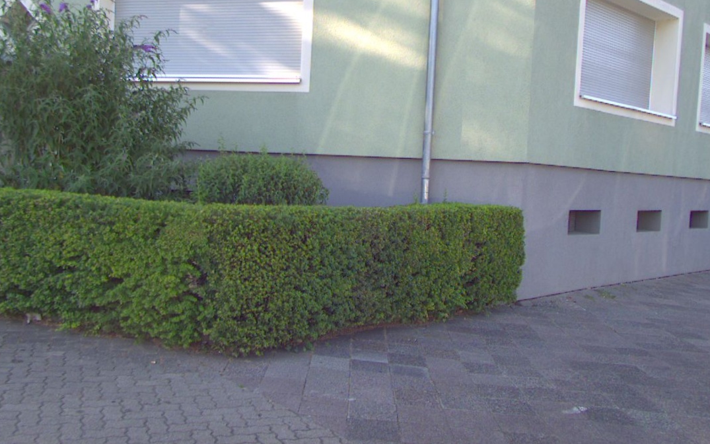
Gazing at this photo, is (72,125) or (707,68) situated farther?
(707,68)

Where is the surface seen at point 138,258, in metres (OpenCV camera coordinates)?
(-1.63, 0.26, 4.80)

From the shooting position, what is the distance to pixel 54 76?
5.67 m

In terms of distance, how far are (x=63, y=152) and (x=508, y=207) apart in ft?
15.3

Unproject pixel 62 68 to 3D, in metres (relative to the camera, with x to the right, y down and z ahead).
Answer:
(-2.68, -1.35, 5.77)

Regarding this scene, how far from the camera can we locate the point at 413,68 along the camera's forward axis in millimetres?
7956

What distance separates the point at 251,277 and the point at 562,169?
5045mm

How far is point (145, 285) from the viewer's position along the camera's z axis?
4.83m

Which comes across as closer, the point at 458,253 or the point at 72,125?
the point at 72,125

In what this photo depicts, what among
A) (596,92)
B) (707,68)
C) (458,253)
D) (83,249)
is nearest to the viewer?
(83,249)

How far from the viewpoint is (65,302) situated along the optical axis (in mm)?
5048

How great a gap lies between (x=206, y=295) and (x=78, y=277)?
3.38 ft

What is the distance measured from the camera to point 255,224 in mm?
4785

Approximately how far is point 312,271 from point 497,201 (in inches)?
129

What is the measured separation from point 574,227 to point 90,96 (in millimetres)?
6545

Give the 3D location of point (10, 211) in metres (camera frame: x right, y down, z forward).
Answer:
(-2.77, -0.08, 5.05)

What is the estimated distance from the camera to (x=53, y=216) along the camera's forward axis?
4967mm

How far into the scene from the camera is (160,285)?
479cm

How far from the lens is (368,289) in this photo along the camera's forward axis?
5.70m

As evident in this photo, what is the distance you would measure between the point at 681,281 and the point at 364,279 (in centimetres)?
667

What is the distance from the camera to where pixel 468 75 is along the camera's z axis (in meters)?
7.84

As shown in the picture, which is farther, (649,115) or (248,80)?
(649,115)

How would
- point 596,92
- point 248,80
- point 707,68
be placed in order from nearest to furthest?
point 248,80, point 596,92, point 707,68
